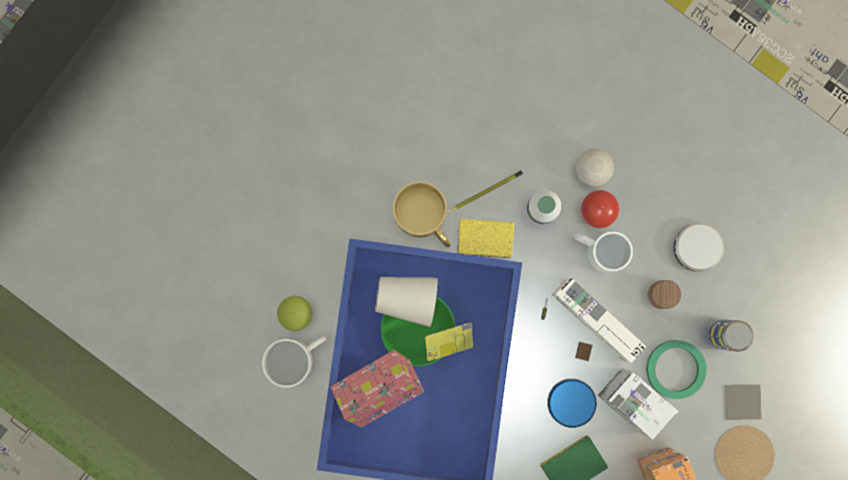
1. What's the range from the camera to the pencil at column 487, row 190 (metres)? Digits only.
2.79
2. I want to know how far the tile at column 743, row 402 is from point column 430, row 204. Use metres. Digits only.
0.65
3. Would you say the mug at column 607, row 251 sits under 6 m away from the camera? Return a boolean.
True
